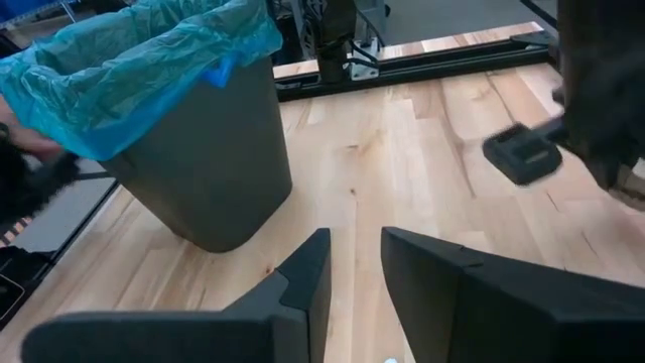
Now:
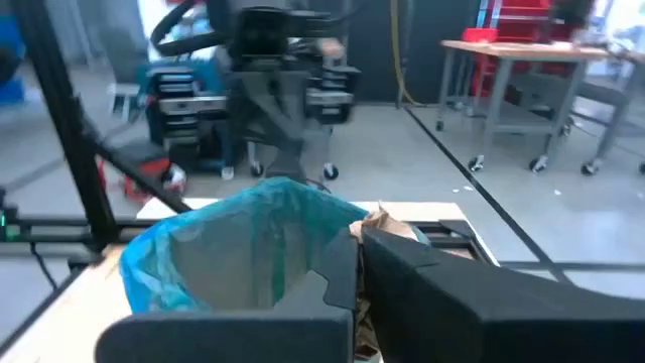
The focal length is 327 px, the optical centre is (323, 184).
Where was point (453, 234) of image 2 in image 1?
[528, 47]
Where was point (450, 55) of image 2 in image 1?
out of view
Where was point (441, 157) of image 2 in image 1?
[525, 15]
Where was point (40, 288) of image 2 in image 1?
hidden
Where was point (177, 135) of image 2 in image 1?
moved
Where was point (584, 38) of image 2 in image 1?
out of view
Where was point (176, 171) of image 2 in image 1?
hidden
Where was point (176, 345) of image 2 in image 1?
on the gripper
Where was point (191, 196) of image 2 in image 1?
hidden
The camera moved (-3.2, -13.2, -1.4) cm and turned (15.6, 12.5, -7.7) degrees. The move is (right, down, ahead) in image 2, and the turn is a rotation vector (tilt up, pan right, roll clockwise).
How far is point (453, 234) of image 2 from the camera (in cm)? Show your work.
Match in image 1: (528, 47)
Lens distortion: small
Without the rotation = (528, 47) rotated by (-15.6, -12.5, 7.7) degrees = (439, 171)
Disparity in y = 171 − 234 = -63 px
Pixels from centre = 171 − 184 = -13 px
Depth = (focal length × move down − pixels from centre × move ahead) / disparity = (327 × (-13.2) − (-13) × (-1.4)) / (-63) = (-4316.4 − 18.2) / (-63) = -4334.6 / (-63) = 68.8 cm
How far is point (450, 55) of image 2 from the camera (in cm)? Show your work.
Match in image 1: out of view, so can't triangulate
Depth ≈ 408.8 cm
